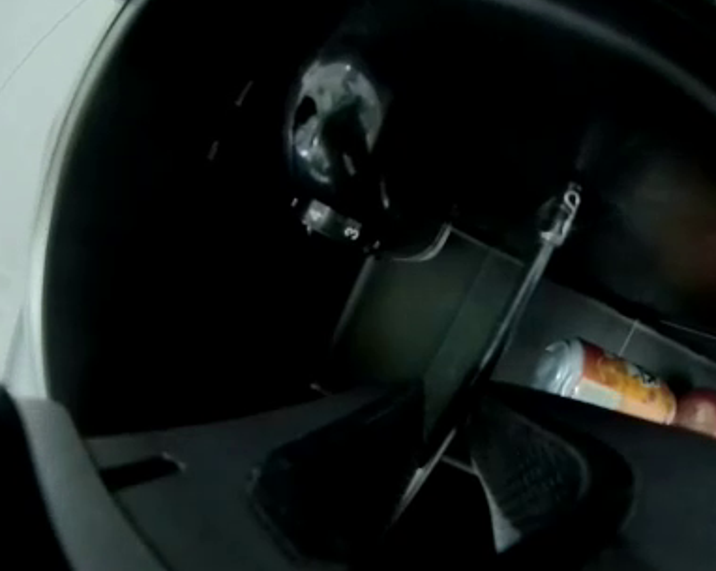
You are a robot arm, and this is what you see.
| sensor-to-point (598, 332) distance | 0.248 m |
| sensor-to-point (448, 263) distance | 0.298 m |
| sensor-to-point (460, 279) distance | 0.296 m |
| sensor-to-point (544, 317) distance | 0.271 m |
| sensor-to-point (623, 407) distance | 0.141 m |
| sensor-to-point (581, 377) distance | 0.156 m |
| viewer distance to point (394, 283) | 0.326 m |
